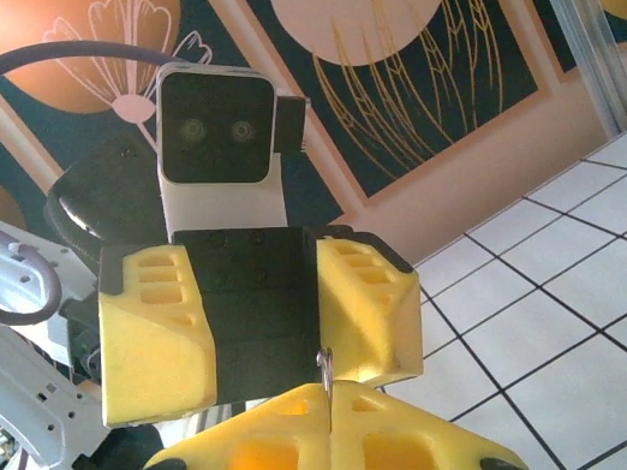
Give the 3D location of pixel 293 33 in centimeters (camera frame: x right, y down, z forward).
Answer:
(-2.7, -28.2, 66.1)

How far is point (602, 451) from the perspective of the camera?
1.054ft

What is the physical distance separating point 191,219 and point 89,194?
3.25 inches

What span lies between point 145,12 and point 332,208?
0.373 metres

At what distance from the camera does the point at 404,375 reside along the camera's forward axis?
0.126m

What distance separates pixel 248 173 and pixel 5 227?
0.269m

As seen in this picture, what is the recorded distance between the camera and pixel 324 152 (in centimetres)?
70.6

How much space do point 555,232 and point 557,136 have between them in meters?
0.233

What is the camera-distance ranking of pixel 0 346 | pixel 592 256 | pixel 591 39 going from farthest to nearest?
pixel 591 39 → pixel 592 256 → pixel 0 346

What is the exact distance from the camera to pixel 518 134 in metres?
0.721

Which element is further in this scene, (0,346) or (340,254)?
(0,346)

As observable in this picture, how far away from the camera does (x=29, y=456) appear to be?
0.412m

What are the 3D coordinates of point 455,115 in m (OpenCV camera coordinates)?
(0.214, -0.179, 0.709)

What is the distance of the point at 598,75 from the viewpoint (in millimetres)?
691

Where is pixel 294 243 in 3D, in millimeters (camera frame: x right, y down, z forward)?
(-7, 3, 191)

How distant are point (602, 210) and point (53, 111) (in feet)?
2.381

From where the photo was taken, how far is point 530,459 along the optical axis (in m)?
0.347

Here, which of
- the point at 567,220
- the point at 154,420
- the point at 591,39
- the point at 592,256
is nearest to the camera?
the point at 154,420

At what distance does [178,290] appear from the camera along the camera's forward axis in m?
0.130

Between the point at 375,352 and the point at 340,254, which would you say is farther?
the point at 340,254

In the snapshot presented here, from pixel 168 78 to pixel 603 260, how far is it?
1.560ft

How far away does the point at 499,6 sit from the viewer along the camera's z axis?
26.49 inches

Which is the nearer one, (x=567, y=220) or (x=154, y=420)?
(x=154, y=420)
